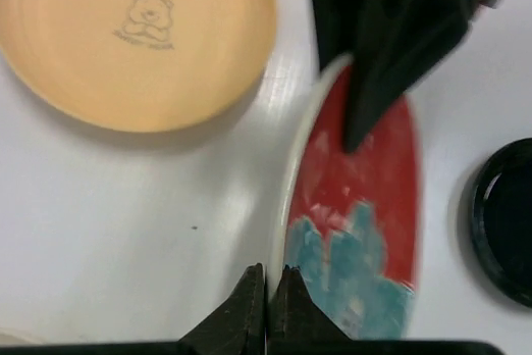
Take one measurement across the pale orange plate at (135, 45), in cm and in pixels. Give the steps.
Real span ≈ 17.7 cm
Edge pixels: (5, 58), (267, 58)
Span in pixels = 267 - 5 = 262 px
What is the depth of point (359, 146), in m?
0.213
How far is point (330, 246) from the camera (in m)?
0.213
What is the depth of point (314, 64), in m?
0.335
